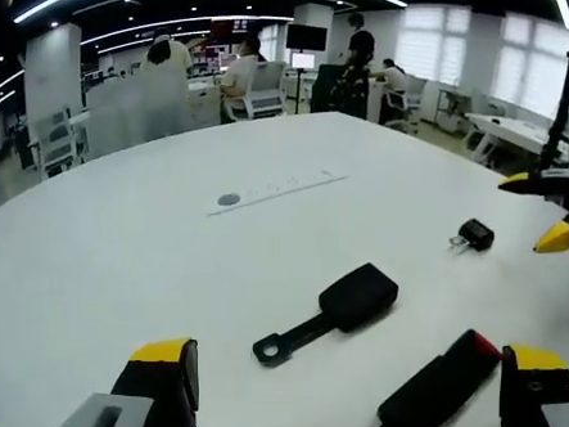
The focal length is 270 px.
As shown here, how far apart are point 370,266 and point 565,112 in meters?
0.950

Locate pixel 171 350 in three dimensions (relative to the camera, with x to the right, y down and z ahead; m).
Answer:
(-0.047, 0.052, 0.091)

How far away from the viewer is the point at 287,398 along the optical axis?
7.79 inches

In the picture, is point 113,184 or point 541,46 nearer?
point 113,184

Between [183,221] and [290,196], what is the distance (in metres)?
0.198

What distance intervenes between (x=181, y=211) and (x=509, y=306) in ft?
1.725

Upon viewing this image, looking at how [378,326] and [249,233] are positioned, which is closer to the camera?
[378,326]

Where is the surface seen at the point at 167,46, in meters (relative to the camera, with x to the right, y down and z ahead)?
(-1.142, -1.452, 1.964)

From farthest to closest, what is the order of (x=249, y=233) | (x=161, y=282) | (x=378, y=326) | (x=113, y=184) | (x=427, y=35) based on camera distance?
(x=427, y=35)
(x=113, y=184)
(x=249, y=233)
(x=161, y=282)
(x=378, y=326)

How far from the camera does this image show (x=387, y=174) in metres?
0.573

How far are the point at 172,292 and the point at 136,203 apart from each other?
0.910ft

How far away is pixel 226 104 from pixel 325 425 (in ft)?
9.452

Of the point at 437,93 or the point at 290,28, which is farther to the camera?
the point at 437,93

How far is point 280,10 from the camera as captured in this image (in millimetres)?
5001

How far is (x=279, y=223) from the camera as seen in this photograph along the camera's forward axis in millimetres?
422

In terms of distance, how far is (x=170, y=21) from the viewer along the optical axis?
4.369 metres

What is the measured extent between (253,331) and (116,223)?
13.96 inches

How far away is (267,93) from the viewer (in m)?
2.674

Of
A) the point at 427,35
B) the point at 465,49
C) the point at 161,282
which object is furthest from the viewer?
the point at 427,35

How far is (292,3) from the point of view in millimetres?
4756

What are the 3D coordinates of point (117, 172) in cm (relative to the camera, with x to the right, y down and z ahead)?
(-47.3, -10.9, 65.1)

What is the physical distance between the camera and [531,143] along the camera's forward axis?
3.835 ft

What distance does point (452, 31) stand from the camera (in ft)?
9.915
